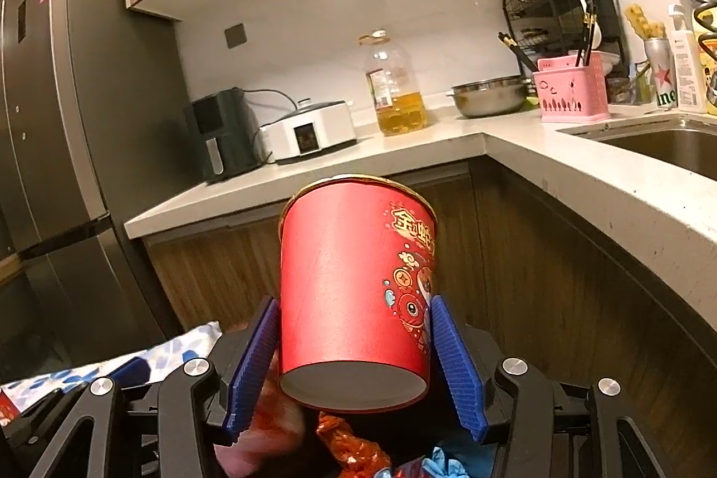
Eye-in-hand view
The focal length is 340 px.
Estimate how far the steel fridge at (82, 86) lies from the red paper cup at (357, 237) in the physical scene. Use meters. Leave out the unit. 1.034
How far does the steel fridge at (82, 86) lie from the point of view of this shot (meters)? Leave out the unit. 0.679
Quick check: width of the red paper cup at (357, 237) (meters)? Leave out the unit. 0.054
Camera-to-red paper cup at (357, 237) range (meters)? Leave out the unit. 0.120
